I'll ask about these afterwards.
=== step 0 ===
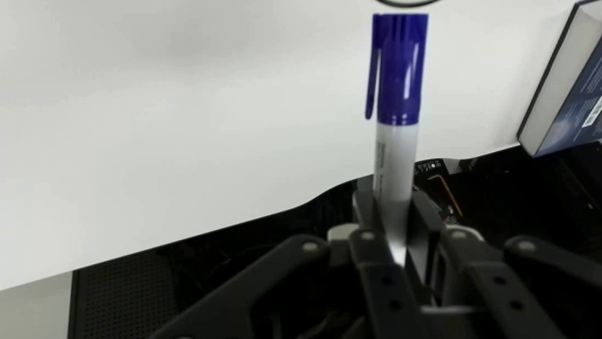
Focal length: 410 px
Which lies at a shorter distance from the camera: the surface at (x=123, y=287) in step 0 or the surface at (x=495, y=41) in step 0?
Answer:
surface at (x=495, y=41) in step 0
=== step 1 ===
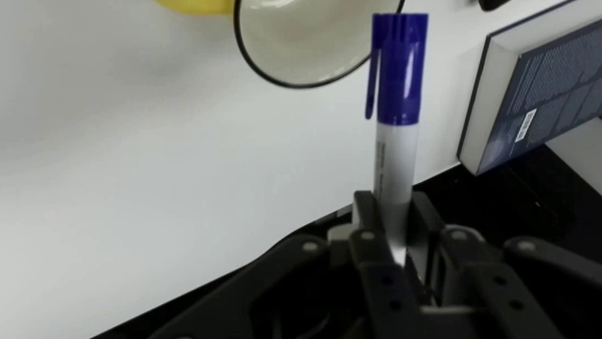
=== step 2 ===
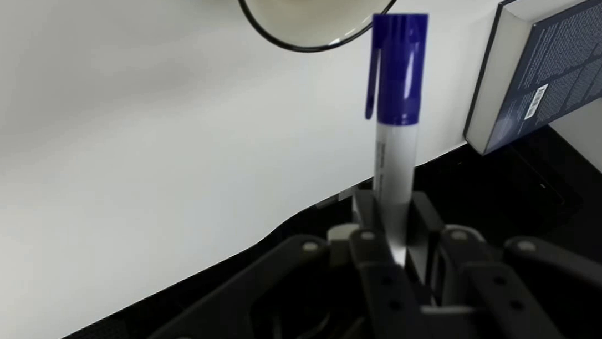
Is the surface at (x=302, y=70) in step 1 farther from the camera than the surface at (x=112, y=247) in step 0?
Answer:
no
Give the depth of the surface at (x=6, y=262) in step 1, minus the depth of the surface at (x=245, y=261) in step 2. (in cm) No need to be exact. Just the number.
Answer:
-25
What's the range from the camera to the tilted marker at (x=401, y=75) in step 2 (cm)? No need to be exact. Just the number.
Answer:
13
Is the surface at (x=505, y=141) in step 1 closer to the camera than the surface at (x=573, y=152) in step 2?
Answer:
yes
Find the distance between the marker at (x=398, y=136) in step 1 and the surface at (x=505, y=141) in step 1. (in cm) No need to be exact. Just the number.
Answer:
42
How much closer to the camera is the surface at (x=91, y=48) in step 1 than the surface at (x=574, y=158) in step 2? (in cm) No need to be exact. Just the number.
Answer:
68
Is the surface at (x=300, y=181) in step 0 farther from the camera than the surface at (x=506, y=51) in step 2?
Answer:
yes
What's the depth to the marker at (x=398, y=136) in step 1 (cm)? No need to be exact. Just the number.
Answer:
14
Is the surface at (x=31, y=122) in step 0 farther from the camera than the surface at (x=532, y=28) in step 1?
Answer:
no
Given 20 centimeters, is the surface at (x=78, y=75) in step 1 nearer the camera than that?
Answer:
no
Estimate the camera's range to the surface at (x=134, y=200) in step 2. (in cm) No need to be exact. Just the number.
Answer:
37
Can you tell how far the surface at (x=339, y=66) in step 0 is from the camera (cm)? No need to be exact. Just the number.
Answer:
38
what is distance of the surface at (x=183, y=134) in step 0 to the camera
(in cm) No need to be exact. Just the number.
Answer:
40
